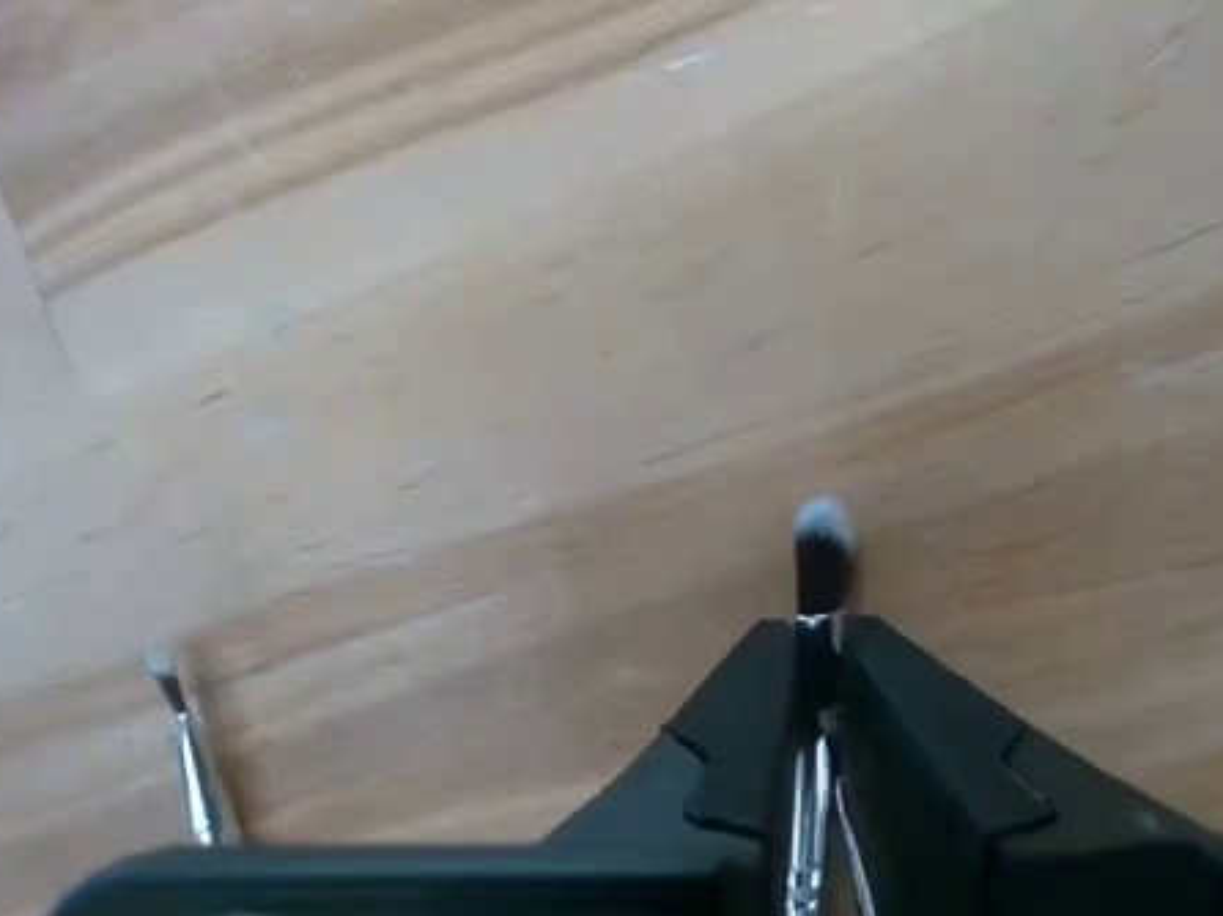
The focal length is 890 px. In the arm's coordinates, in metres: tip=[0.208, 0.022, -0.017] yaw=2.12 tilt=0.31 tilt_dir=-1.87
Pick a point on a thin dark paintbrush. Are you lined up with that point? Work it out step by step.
Thin dark paintbrush: at (815, 560)
Where the gripper would land: (833, 638)
Error right in the image ≈ -0.002 m
Error up in the image ≈ 0.010 m
Image right, in the arm's axes = (cos(yaw), sin(yaw)) = (cos(2.12), sin(2.12)) = (-0.522, 0.853)
Image up, in the arm's axes = (-sin(yaw), cos(yaw)) = (-0.853, -0.522)
Move = error right · image right + error up · image up = -0.002 · (-0.522, 0.853) + 0.010 · (-0.853, -0.522) = (-0.007, -0.007) m
Goal = tip + move = (0.208, 0.022) + (-0.007, -0.007) = (0.201, 0.015) m
Distance to move = √((-0.007)² + (-0.007)²) = 0.010 m
Lined up (within 0.02 m)? 0.010 < 0.02, so yes
